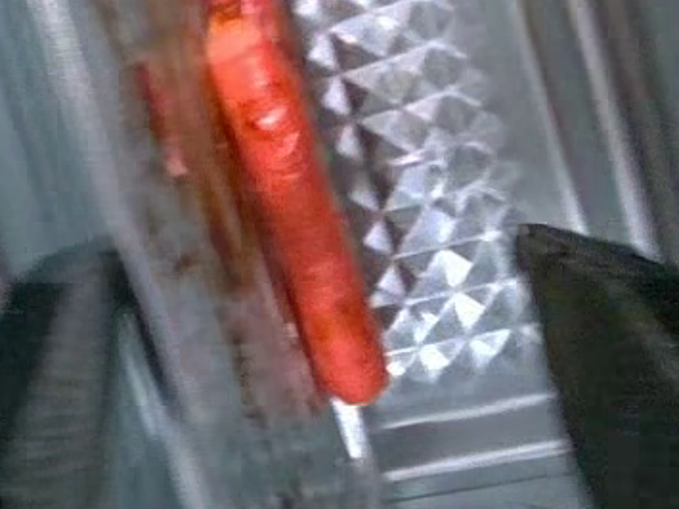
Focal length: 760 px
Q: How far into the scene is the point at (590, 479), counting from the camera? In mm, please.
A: Roughly 90 millimetres
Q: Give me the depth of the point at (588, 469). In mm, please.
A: Roughly 90 millimetres
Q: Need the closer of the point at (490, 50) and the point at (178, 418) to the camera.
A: The point at (178, 418)
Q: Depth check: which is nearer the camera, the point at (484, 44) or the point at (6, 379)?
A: The point at (6, 379)
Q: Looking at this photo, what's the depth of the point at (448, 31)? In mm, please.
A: Roughly 258 millimetres
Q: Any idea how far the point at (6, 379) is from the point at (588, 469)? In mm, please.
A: Roughly 63 millimetres
